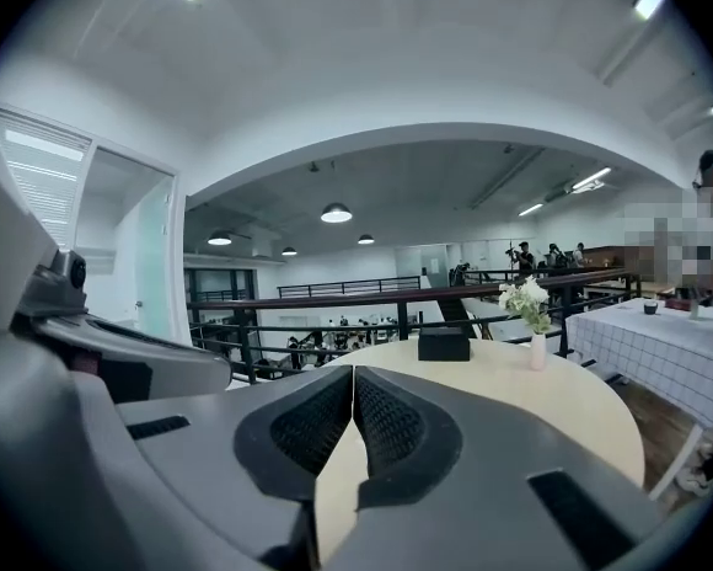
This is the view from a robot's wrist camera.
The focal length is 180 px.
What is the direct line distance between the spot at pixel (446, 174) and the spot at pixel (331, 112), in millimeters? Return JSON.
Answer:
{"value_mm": 3623}
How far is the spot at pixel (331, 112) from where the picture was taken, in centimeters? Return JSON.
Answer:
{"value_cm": 110.8}
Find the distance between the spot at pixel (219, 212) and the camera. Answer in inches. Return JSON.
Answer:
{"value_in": 161.2}
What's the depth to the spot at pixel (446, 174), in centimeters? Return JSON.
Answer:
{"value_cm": 363.6}
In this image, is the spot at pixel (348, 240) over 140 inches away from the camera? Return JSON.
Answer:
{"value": true}
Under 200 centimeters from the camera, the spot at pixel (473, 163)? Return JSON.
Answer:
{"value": false}
